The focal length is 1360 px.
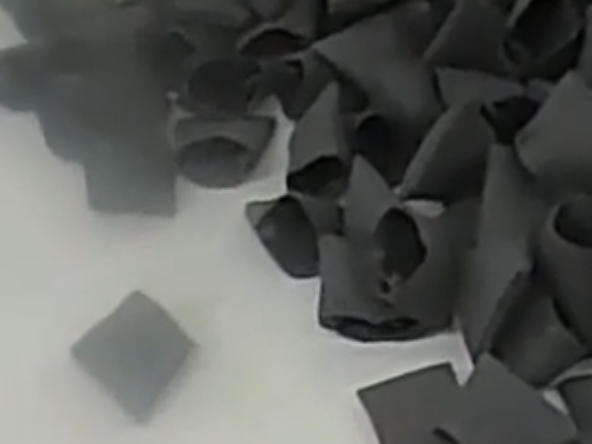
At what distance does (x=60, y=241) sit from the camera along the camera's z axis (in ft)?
1.825

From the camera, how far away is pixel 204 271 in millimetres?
534

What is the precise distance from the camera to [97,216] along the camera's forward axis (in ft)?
1.844

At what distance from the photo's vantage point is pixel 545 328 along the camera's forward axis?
48.3 centimetres

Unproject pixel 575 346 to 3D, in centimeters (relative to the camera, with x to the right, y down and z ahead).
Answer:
(9.9, 4.4, 47.9)

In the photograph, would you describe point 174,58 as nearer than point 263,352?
No

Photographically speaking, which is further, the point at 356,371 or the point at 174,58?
the point at 174,58

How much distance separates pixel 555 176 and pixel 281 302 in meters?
0.113

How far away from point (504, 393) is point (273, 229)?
12.1 cm

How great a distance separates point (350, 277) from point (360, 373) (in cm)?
3.8

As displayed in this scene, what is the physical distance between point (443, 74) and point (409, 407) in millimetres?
159

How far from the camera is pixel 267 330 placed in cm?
51.0

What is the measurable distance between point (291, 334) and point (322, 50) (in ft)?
0.442

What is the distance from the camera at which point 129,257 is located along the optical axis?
546 millimetres

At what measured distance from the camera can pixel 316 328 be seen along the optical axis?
0.506 meters

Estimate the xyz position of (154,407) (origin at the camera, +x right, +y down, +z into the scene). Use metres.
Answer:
(-0.052, 0.068, 0.496)

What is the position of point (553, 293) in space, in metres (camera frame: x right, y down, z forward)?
(0.092, 0.025, 0.482)

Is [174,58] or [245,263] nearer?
[245,263]

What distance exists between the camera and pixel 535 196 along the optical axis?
1.671 feet

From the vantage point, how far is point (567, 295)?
1.577 feet

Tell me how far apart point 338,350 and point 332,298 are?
0.020 m
